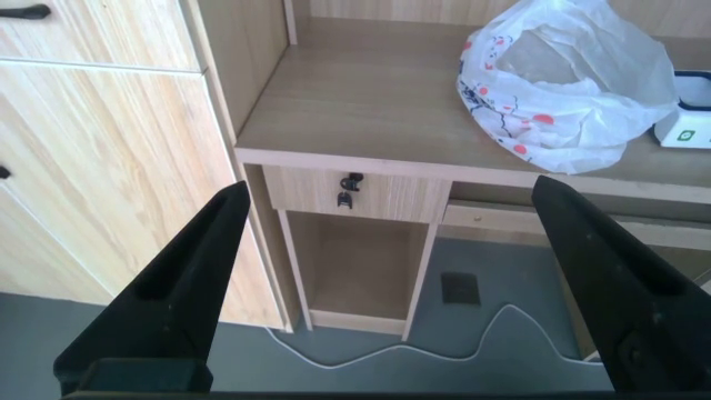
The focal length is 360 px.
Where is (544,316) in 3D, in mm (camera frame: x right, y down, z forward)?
(571, 315, 1092)

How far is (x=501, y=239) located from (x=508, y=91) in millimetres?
837

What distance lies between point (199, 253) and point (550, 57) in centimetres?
71.9

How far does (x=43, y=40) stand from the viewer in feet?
1.429

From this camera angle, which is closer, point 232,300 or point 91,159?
point 91,159

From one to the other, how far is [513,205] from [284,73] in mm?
456

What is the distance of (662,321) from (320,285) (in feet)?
3.190

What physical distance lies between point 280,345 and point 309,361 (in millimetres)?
95

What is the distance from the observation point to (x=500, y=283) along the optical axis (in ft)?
3.773

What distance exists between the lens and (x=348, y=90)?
24.61 inches

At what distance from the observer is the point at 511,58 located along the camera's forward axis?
2.012 ft

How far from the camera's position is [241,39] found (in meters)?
0.523

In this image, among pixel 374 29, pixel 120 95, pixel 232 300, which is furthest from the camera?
pixel 232 300

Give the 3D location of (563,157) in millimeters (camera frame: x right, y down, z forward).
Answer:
(280, -72, 486)

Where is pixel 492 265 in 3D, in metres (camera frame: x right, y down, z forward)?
(0.449, 0.177, 1.186)

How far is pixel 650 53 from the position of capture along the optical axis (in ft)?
1.785

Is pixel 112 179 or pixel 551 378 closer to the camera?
pixel 112 179

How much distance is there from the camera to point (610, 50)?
580 mm

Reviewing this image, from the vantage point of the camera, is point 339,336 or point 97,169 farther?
point 339,336

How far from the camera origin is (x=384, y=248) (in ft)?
3.559

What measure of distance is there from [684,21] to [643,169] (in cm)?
51.6

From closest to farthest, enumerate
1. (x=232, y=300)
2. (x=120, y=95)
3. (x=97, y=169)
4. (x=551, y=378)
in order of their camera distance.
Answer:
(x=120, y=95) < (x=97, y=169) < (x=232, y=300) < (x=551, y=378)

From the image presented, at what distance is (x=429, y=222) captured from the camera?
0.624 m
